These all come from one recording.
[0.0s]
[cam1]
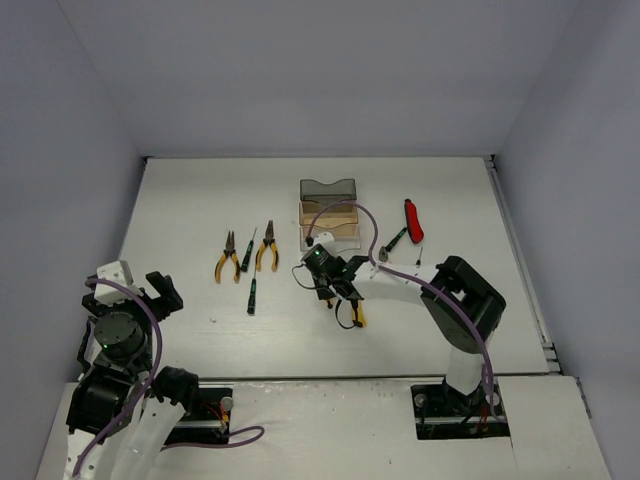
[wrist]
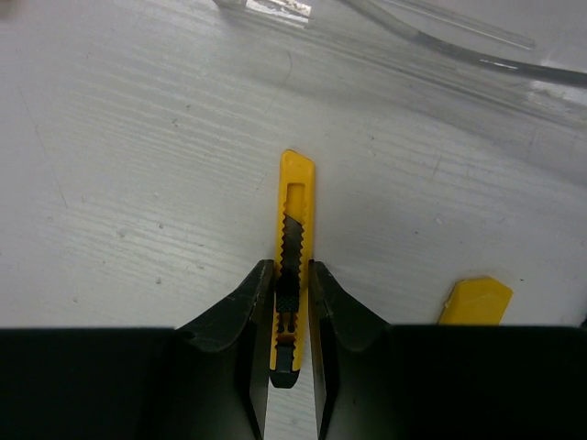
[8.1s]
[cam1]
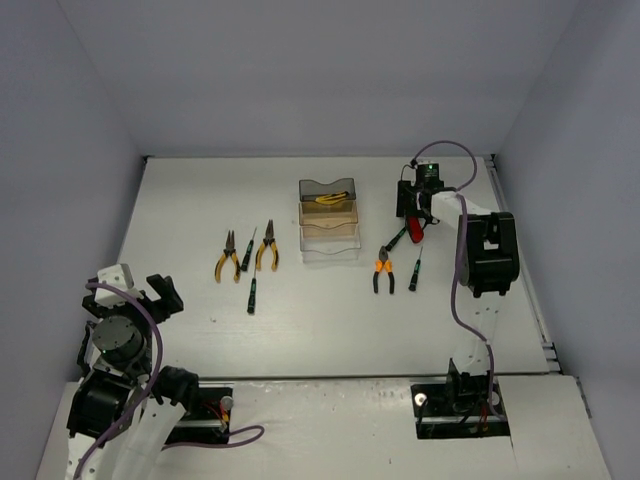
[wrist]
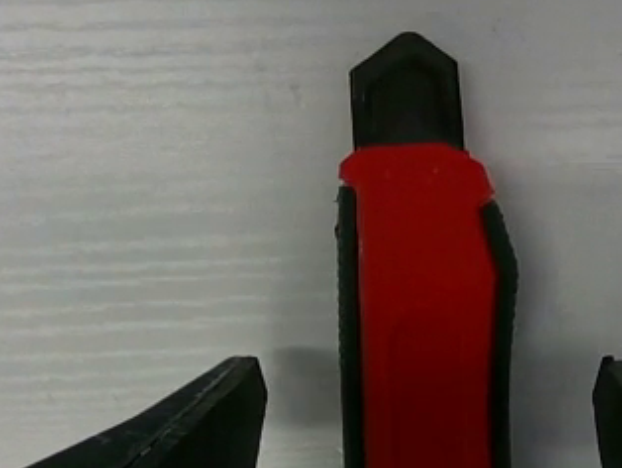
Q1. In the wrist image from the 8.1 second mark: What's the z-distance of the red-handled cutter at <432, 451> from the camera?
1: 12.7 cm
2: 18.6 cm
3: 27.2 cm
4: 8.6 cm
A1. 1

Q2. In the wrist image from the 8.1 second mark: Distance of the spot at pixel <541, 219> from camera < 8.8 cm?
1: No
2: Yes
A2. 1

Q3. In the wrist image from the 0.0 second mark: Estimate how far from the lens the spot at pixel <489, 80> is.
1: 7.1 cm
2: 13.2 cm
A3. 2

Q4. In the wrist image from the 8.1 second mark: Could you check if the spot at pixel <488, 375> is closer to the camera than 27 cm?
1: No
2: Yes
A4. 2

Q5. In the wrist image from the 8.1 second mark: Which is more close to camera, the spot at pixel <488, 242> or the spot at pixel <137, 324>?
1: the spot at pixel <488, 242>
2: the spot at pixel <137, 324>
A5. 1

